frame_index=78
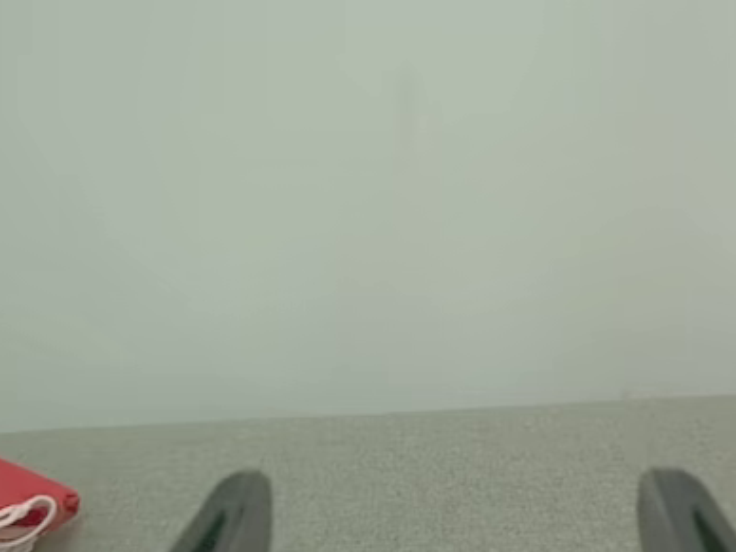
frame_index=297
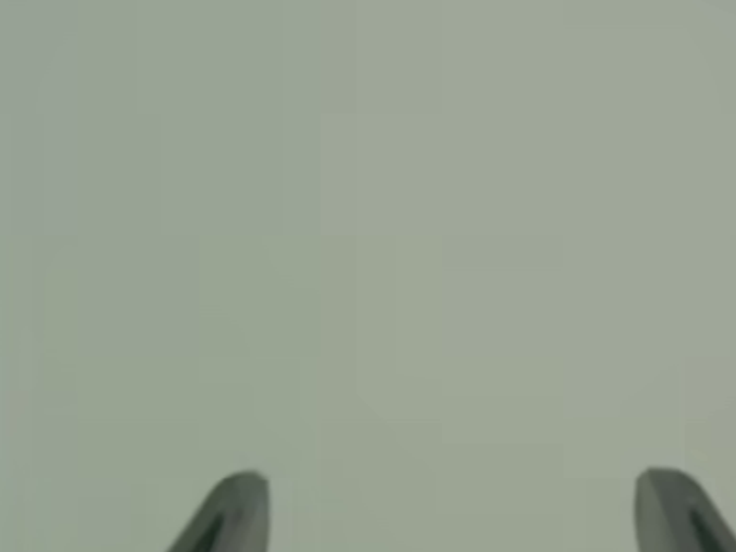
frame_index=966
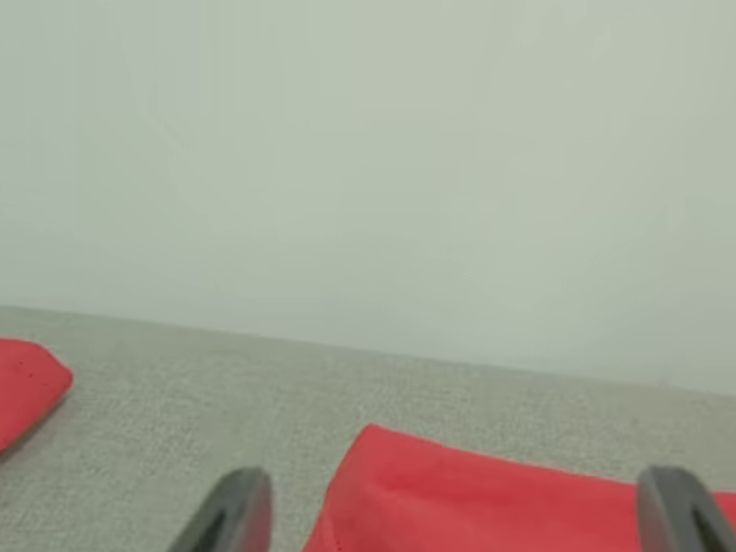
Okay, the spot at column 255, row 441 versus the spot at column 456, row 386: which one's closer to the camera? spot at column 255, row 441
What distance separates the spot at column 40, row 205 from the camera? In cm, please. 57.2
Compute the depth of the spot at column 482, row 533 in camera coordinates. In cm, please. 25.3
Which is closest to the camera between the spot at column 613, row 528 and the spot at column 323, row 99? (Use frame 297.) spot at column 613, row 528
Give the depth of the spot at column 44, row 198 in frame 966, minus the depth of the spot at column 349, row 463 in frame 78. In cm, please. 17.4
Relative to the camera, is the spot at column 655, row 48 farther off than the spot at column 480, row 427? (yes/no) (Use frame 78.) Yes
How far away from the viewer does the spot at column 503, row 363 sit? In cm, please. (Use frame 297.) 60.7
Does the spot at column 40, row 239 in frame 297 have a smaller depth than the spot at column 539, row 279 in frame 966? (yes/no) No
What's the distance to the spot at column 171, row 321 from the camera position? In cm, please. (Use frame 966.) 58.9
